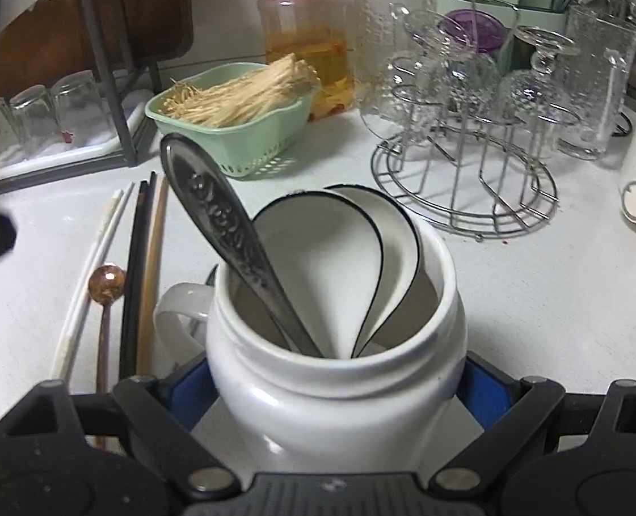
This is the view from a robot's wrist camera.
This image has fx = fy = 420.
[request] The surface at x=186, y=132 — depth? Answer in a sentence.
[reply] The surface at x=186, y=132 sits about 324 mm away.
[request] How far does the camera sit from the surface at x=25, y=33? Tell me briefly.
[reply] About 354 mm.
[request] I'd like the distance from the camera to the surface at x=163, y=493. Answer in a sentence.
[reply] I'd estimate 50 mm.
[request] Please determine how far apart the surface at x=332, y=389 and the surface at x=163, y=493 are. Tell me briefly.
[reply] Around 47 mm, point to point.
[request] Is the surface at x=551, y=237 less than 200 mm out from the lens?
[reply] no
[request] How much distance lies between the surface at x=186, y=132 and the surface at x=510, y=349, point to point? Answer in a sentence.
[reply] I get 290 mm.
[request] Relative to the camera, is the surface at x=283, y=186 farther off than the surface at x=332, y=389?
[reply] yes
